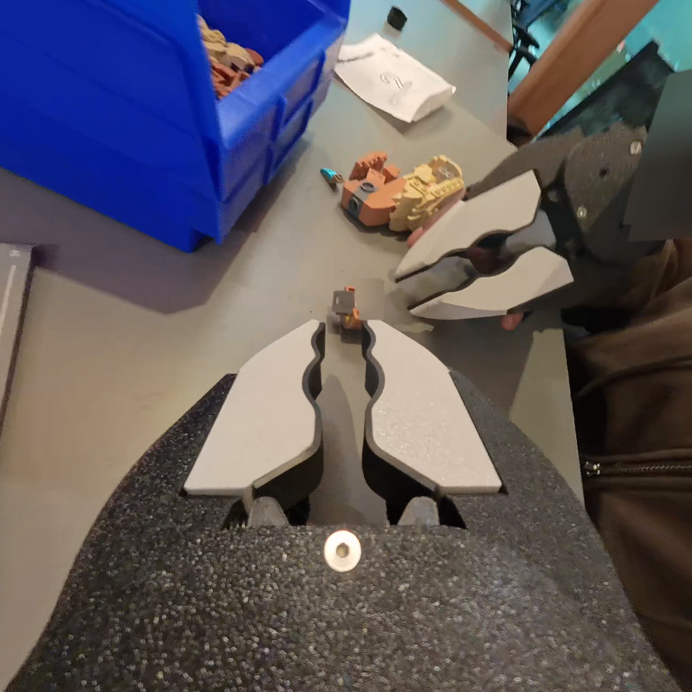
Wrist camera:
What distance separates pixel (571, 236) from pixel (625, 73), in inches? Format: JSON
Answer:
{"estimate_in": 63.7}
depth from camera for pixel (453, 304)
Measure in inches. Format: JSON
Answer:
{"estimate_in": 6.9}
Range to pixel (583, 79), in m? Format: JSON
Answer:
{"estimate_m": 1.180}
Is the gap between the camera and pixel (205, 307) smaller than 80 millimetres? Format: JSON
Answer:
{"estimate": false}
